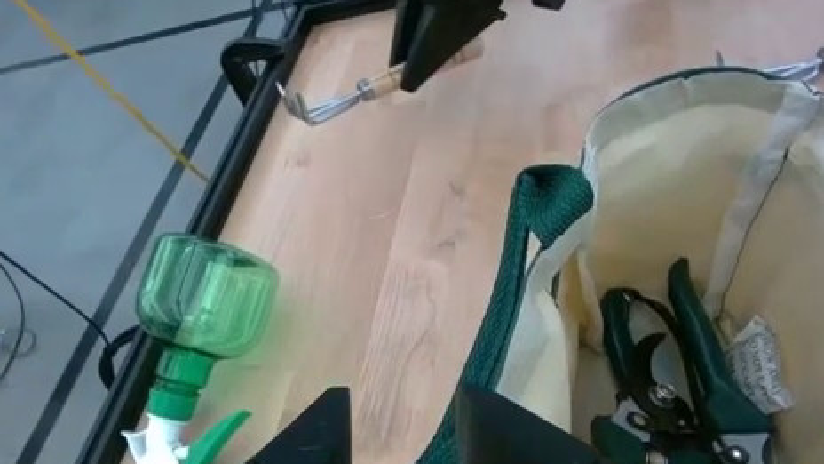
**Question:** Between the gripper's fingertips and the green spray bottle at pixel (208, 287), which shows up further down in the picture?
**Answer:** The gripper's fingertips are further down in the picture.

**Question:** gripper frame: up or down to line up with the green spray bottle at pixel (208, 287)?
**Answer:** The gripper should go down.

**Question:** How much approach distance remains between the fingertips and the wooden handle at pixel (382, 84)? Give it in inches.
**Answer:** 13.7 inches or so.

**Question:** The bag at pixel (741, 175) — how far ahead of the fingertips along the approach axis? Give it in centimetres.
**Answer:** About 13.5 centimetres, forward only.

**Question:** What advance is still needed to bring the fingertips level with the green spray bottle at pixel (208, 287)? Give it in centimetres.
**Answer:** Around 24.9 centimetres forward.

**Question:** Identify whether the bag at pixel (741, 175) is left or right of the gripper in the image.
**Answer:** It's right for the bag at pixel (741, 175).

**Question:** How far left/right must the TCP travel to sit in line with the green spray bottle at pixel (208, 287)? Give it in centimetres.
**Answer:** 9.7 centimetres to the left, more or less.

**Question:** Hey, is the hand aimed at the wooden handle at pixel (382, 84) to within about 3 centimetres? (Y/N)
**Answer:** N

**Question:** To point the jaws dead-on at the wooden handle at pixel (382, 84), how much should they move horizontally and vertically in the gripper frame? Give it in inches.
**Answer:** It's 0.6 inches to the right and 2.5 inches up.

